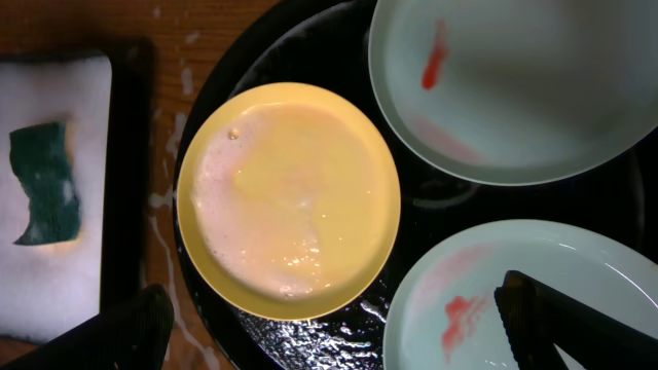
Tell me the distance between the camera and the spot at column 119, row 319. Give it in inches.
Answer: About 3 in.
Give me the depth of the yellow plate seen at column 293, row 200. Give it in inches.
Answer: About 11 in from the camera.
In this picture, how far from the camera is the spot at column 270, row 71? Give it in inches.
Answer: 11 in, roughly.
